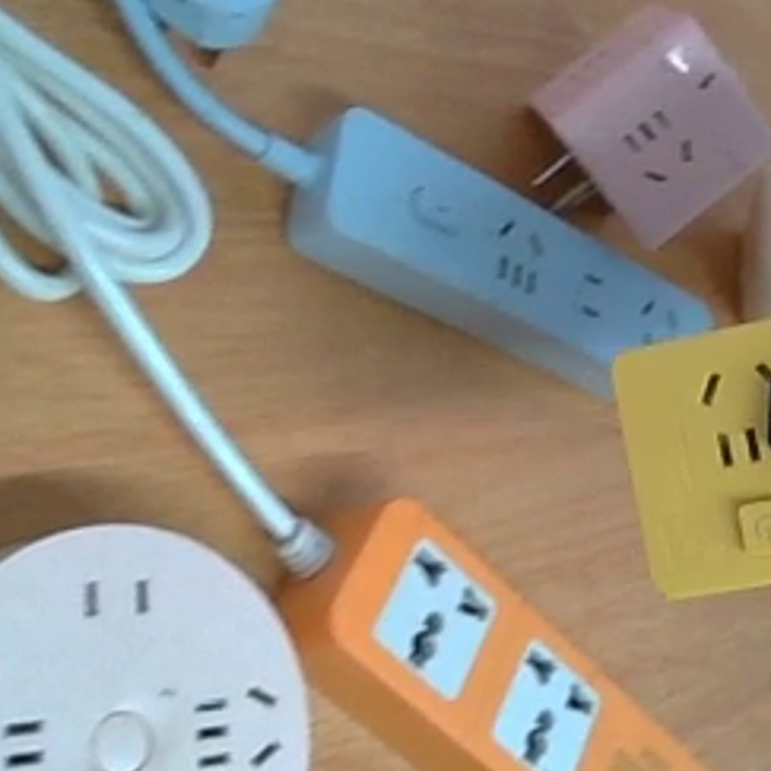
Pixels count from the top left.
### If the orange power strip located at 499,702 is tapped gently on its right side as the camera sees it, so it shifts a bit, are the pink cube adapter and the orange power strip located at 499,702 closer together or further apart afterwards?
Further apart.

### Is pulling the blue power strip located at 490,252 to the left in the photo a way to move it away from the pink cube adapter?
Yes.

